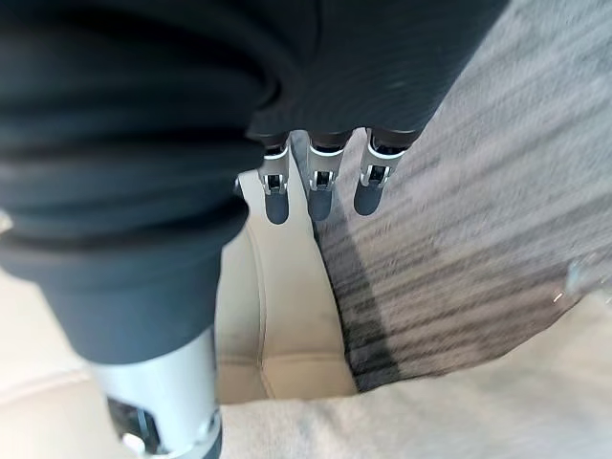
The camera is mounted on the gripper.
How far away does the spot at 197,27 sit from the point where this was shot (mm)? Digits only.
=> 44
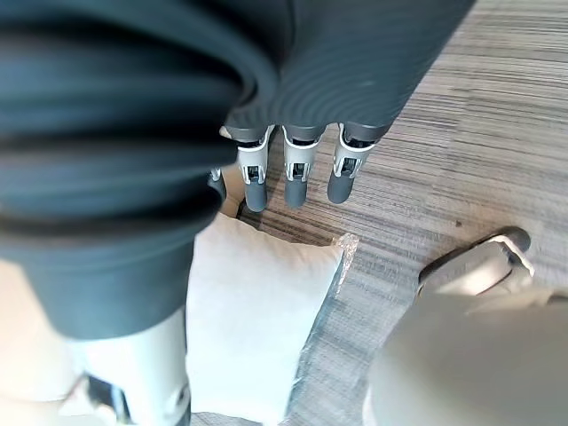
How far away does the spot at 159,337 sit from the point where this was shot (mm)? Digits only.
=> 63
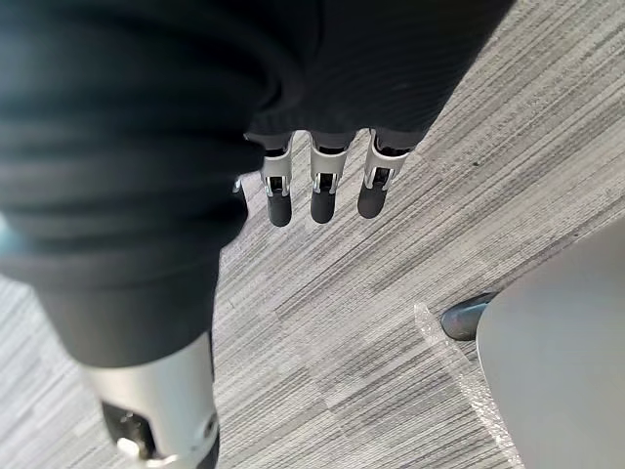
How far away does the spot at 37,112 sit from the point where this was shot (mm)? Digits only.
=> 38
